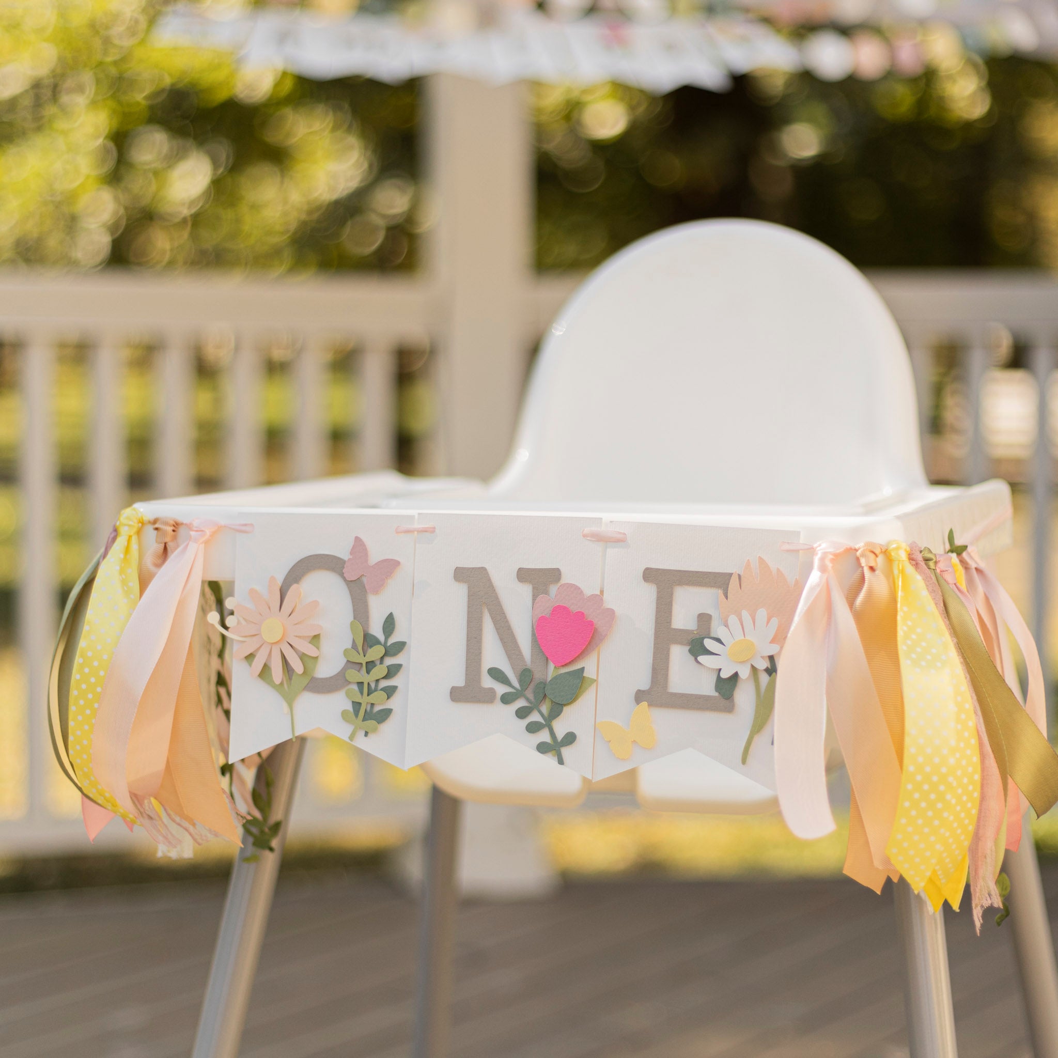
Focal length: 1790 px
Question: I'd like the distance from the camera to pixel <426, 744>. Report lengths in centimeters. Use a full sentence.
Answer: Pixel <426, 744> has a depth from the camera of 118.1 cm.

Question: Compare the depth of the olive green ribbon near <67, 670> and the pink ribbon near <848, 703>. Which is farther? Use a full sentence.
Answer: Of the two, the olive green ribbon near <67, 670> and the pink ribbon near <848, 703>, the farther is the olive green ribbon.

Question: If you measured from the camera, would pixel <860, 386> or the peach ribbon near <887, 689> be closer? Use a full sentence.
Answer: Depth-wise, of pixel <860, 386> and the peach ribbon near <887, 689>, the nearer is the peach ribbon near <887, 689>.

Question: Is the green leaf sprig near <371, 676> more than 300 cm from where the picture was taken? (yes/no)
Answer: No

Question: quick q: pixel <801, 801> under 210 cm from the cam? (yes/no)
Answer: Yes

